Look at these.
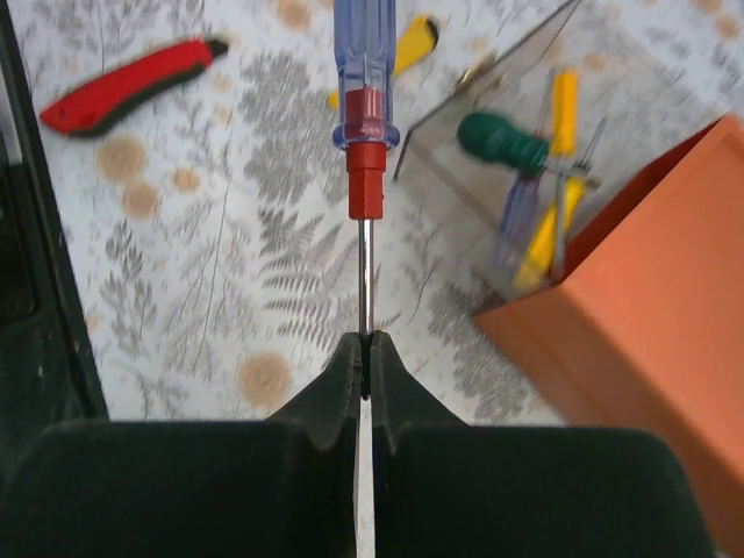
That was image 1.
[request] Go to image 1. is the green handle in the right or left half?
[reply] right
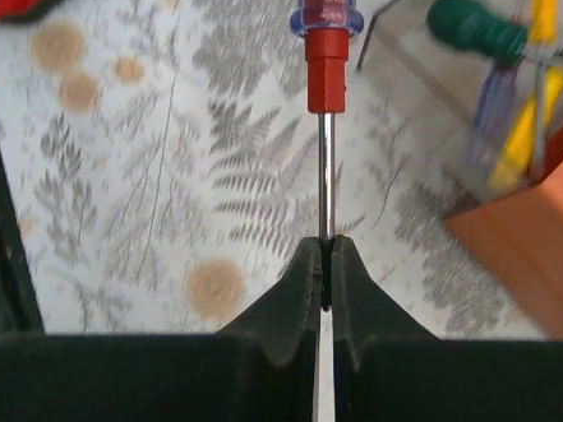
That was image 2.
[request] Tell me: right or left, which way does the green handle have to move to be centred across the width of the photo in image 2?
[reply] left
